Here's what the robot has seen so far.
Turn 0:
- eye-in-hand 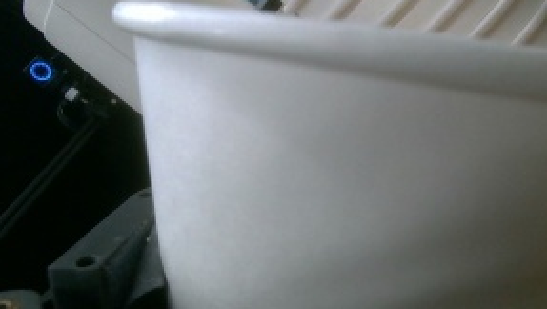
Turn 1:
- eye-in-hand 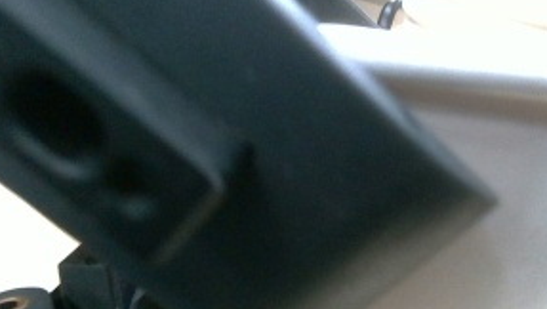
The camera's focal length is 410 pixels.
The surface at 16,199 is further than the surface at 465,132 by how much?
~0.187 meters.
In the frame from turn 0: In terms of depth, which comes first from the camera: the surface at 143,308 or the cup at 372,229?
The cup at 372,229.
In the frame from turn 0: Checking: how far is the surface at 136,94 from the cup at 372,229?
~0.159 meters.
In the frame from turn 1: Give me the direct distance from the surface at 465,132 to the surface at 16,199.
~0.246 meters.
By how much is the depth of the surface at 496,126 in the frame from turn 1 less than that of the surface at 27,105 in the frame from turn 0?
1.350 meters.
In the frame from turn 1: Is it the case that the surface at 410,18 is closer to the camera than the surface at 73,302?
No.
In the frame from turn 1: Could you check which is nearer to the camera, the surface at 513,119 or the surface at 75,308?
The surface at 513,119.
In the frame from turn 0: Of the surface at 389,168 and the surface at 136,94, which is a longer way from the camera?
The surface at 136,94.
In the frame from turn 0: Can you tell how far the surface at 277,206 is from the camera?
~0.050 meters.
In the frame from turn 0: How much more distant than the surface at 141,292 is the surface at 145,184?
~1.449 meters.
